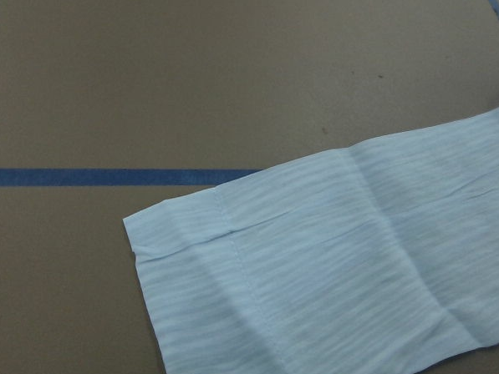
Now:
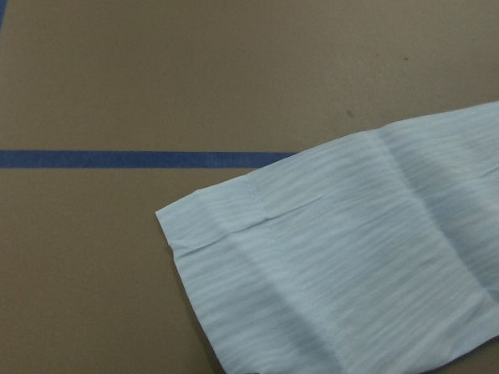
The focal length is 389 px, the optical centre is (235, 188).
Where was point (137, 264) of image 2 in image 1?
[99, 270]
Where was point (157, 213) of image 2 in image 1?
[124, 220]
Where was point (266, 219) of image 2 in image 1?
[230, 231]
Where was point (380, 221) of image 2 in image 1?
[344, 238]
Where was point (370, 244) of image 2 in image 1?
[332, 260]
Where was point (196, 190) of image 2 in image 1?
[164, 200]
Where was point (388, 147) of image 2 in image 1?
[358, 165]
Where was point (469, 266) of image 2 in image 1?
[429, 286]
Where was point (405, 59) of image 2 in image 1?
[382, 79]
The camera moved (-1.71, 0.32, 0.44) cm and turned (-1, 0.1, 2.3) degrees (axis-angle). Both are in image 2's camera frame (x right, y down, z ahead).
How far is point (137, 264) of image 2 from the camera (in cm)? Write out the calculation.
Match in image 1: (99, 270)
Lens distortion: small
Without the rotation = (99, 270) rotated by (1, -0.1, -2.3) degrees = (102, 268)
Parallax in x = 102 − 137 = -35 px
Pixels from centre = 102 − 235 = -133 px
Depth = (focal length × move right − pixels from centre × move ahead) / parallax = (389 × (-1.71) − (-133) × 0.44) / (-35) = (-665.19 − (-58.52)) / (-35) = -606.67 / (-35) = 17.3 cm
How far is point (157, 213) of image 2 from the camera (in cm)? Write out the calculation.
Match in image 1: (124, 220)
Lens distortion: small
Without the rotation = (124, 220) rotated by (1, -0.1, -2.3) degrees = (125, 218)
Parallax in x = 125 − 157 = -32 px
Pixels from centre = 125 − 235 = -110 px
Depth = (focal length × move right − pixels from centre × move ahead) / parallax = (389 × (-1.71) − (-110) × 0.44) / (-32) = (-665.19 − (-48.4)) / (-32) = -616.79 / (-32) = 19.3 cm
